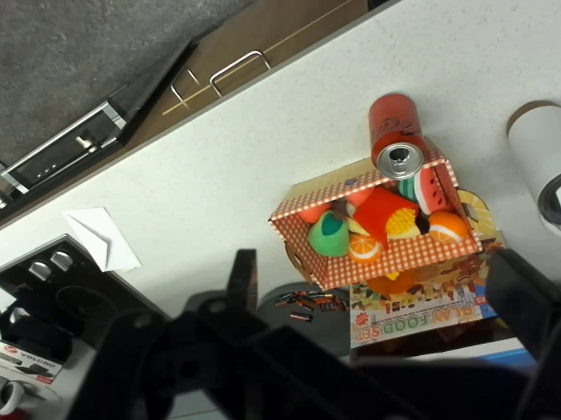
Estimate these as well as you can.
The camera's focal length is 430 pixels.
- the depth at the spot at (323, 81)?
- About 59.7cm.
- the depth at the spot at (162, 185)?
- About 75.6cm.
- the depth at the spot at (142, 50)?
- About 161.7cm.
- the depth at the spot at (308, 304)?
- About 90.0cm.
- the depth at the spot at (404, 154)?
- About 51.6cm.
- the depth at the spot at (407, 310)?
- About 70.2cm.
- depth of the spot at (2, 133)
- About 198.4cm.
